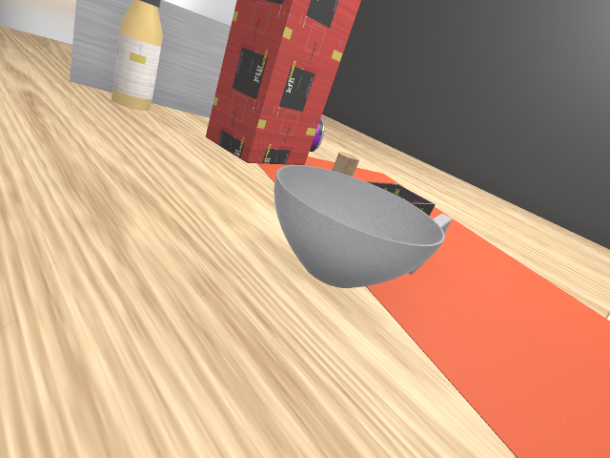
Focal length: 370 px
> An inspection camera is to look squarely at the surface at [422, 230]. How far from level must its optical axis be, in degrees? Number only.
15
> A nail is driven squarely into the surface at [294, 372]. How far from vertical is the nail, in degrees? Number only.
0
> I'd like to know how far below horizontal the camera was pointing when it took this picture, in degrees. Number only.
22
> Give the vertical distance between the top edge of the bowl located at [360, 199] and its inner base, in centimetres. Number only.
5.1
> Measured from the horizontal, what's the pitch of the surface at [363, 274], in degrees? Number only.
56
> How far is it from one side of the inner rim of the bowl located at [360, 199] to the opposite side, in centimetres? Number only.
10.7
